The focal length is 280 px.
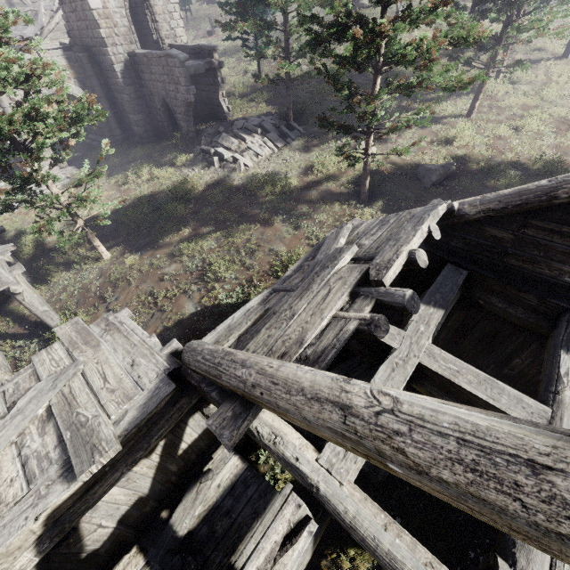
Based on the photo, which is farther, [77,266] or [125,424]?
[77,266]

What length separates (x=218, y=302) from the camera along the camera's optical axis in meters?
10.3

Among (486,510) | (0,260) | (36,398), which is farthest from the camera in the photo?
(0,260)

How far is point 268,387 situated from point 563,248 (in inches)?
203

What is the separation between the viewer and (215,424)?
3061mm

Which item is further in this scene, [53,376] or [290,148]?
[290,148]

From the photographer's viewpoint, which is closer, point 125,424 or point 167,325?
point 125,424

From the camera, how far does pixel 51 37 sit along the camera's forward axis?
23359 mm

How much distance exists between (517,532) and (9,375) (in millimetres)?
13854

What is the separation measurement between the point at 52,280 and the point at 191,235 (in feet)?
22.8

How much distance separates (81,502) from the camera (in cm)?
364

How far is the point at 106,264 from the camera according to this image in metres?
13.2

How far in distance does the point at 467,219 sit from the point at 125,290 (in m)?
11.8

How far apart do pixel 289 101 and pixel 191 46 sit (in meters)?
7.95

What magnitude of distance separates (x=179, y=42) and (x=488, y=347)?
2661cm

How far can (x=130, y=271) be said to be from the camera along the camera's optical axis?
485 inches

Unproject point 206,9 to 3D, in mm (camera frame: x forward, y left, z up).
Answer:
(52875, 14623, 51140)

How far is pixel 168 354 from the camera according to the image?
4715 millimetres

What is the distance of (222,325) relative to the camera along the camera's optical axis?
4.87m

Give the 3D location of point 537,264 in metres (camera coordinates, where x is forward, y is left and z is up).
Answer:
(4.80, -4.26, 0.35)

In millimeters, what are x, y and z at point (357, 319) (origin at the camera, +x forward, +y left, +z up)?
(3467, -883, -417)

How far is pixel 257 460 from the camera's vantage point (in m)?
7.05

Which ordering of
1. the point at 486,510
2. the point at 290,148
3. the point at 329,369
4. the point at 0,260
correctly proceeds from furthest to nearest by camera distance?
1. the point at 290,148
2. the point at 0,260
3. the point at 329,369
4. the point at 486,510
